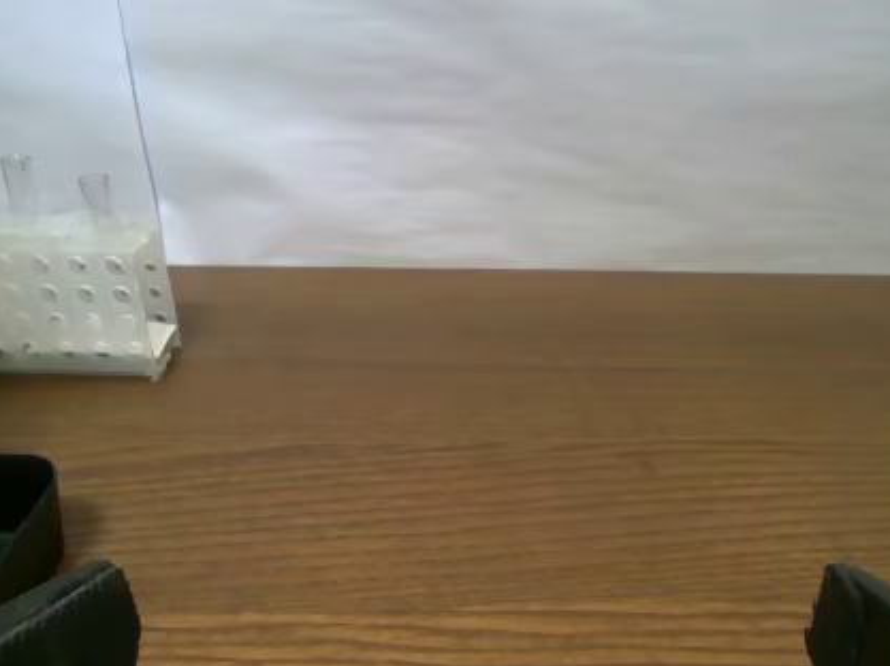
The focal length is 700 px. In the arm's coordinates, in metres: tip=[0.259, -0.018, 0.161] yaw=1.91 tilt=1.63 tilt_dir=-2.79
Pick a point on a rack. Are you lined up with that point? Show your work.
Rack: at (5, 310)
Going straight down, the gripper lands: below the image
Error right in the image: about -0.305 m
Error up in the image: about 0.299 m
Image right, in the arm's axes = (cos(yaw), sin(yaw)) = (cos(1.91), sin(1.91)) = (-0.333, 0.943)
Image up, in the arm's axes = (-sin(yaw), cos(yaw)) = (-0.943, -0.333)
Move = error right * image right + error up * image up = -0.305 * (-0.333, 0.943) + 0.299 * (-0.943, -0.333) = (-0.180, -0.387) m
New position = tip + move = (0.259, -0.018) + (-0.180, -0.387) = (0.079, -0.405) m
Distance to move = sqrt((-0.180)^2 + (-0.387)^2) = 0.427 m
Lined up (within 0.02 m)? 0.427 >= 0.02, so no
